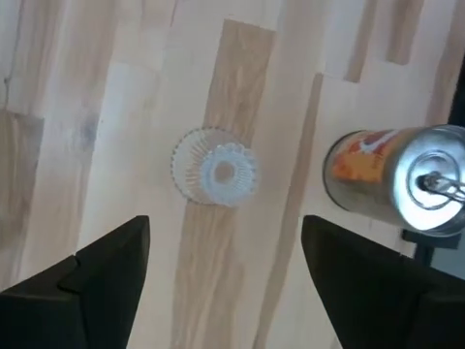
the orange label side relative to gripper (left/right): right
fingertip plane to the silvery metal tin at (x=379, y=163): 125 mm
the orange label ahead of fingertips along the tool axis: 149 mm
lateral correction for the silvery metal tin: right
